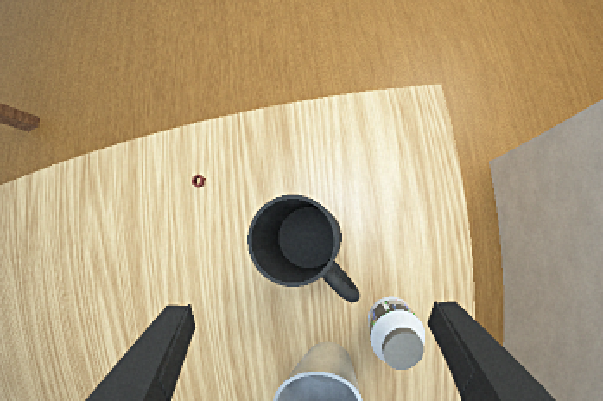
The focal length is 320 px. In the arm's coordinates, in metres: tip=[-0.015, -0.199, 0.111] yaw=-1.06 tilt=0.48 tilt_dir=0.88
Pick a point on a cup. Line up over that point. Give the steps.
Cup: pixel (320, 396)
Going straight down, the gripper lands at: (331, 277)
Offset right in the picture ~ -0.010 m
Offset up in the picture ~ -0.127 m
Picture right, in the arm's axes = (cos(yaw), sin(yaw)) = (cos(-1.06), sin(-1.06)) = (0.489, -0.872)
Picture up, in the arm's axes = (-sin(yaw), cos(yaw)) = (0.872, 0.489)
Move = offset right * picture right + offset up * picture up = -0.010 * (0.489, -0.872) + (-0.127) * (0.872, 0.489) = (-0.116, -0.053) m
Goal = tip + move = (-0.015, -0.199) + (-0.116, -0.053) = (-0.131, -0.252) m
Length of the move = sqrt((-0.116)**2 + (-0.053)**2) = 0.128 m
Lined up to begin with (within 0.02 m)? 0.128 >= 0.02, so no
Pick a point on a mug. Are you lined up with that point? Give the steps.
Mug: pixel (298, 244)
Going straight down, the gripper lands at: (331, 277)
Offset right in the picture ~ -0.038 m
Offset up in the picture ~ 0.020 m
Picture right, in the arm's axes = (cos(yaw), sin(yaw)) = (cos(-1.06), sin(-1.06)) = (0.489, -0.872)
Picture up, in the arm's axes = (-sin(yaw), cos(yaw)) = (0.872, 0.489)
Move = offset right * picture right + offset up * picture up = -0.038 * (0.489, -0.872) + 0.020 * (0.872, 0.489) = (-0.001, 0.043) m
Goal = tip + move = (-0.015, -0.199) + (-0.001, 0.043) = (-0.016, -0.156) m
Length of the move = sqrt((-0.001)**2 + 0.043**2) = 0.043 m
Lined up (within 0.02 m)? 0.043 >= 0.02, so no
